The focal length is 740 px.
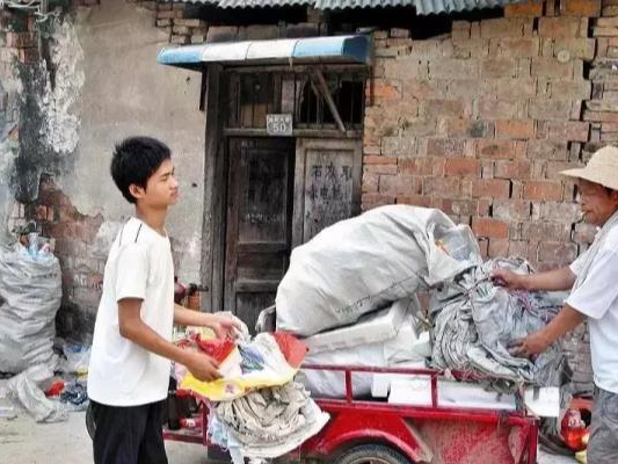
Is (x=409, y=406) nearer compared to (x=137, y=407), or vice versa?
(x=137, y=407)

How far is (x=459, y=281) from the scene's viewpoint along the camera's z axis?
13.5ft

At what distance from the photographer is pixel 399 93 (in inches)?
238

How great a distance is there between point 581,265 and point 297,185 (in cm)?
325

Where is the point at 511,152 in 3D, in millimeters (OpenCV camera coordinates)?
(1566, -613, 5745)

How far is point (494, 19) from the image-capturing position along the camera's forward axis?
5732 millimetres

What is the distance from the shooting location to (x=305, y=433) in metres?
3.82

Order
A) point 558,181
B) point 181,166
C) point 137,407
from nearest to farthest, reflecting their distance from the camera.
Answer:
point 137,407, point 558,181, point 181,166

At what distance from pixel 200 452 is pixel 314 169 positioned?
8.71 ft

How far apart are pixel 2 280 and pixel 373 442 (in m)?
4.57

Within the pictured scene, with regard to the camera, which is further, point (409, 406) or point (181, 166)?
point (181, 166)

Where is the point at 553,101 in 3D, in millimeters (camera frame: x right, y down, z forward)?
(1839, -981, 5600)

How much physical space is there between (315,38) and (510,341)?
2985mm

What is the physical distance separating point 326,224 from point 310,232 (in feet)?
0.56

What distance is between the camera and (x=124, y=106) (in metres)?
7.27

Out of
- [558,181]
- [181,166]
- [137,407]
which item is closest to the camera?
[137,407]

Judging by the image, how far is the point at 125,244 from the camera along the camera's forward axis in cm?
299

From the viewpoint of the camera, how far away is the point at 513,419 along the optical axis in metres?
3.72

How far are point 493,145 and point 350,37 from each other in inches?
54.6

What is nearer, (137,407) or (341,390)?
(137,407)

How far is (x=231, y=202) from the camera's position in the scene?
7.02 m

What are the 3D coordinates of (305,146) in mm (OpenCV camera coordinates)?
(-31, -760, 6617)

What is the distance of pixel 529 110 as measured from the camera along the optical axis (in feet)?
18.6
